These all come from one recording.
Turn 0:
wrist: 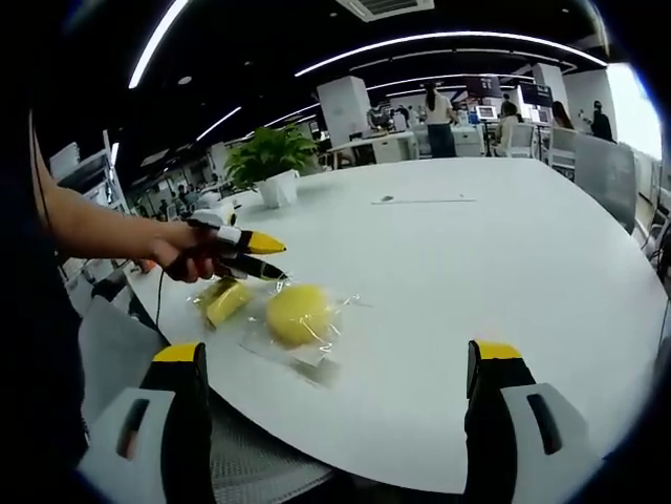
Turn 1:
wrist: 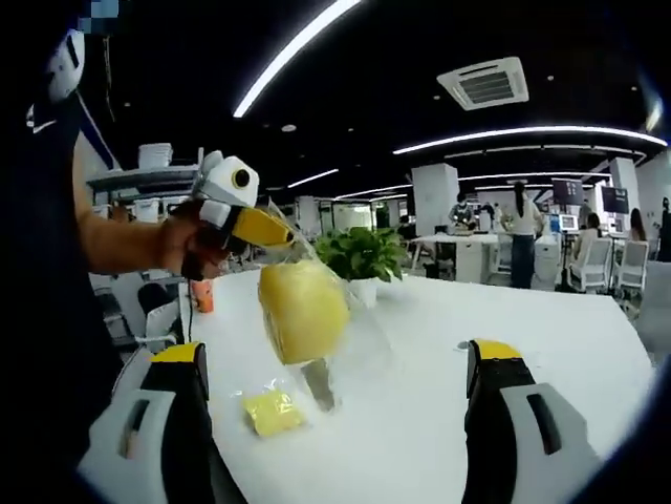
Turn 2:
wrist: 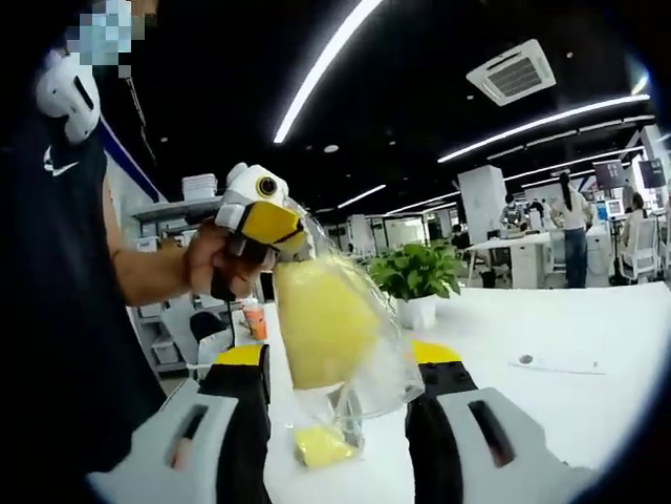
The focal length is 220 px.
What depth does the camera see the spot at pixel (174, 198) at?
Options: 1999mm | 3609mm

3609mm

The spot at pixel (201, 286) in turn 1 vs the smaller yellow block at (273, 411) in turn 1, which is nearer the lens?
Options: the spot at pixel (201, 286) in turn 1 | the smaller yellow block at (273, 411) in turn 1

the smaller yellow block at (273, 411) in turn 1

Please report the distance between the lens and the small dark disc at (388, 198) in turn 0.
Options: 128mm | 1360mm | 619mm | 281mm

619mm

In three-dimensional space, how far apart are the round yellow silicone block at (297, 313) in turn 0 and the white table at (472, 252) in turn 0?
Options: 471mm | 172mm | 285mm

285mm

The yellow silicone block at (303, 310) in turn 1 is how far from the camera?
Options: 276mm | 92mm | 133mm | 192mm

133mm

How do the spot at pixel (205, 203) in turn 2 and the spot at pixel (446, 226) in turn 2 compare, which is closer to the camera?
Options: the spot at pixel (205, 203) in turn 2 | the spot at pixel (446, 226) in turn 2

the spot at pixel (205, 203) in turn 2

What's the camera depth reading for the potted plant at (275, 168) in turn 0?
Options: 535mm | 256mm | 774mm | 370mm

774mm

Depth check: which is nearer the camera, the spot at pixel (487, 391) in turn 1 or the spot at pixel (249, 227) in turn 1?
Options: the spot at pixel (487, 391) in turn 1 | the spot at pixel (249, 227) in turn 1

the spot at pixel (487, 391) in turn 1

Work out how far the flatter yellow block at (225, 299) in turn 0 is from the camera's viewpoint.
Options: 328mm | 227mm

328mm

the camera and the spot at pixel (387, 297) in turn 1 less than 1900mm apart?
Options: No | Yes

Yes

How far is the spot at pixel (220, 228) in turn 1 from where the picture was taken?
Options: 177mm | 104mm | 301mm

177mm

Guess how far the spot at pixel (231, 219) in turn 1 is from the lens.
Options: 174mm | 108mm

174mm

